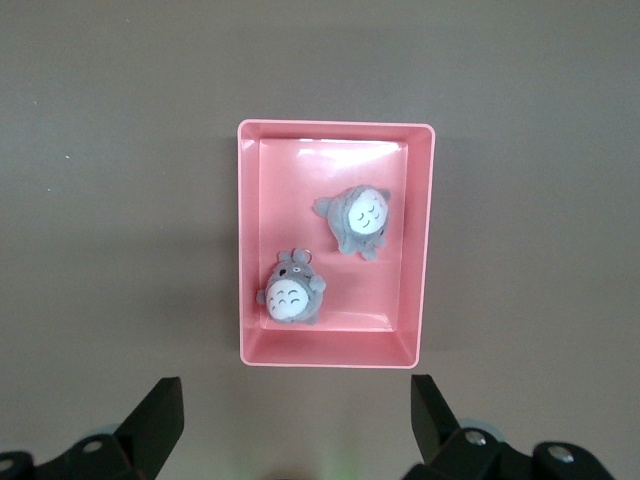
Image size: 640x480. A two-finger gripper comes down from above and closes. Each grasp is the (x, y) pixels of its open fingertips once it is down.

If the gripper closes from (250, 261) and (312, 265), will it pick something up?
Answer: No

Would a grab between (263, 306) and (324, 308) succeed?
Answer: Yes

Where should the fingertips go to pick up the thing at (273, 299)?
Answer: [[266, 278], [322, 305]]

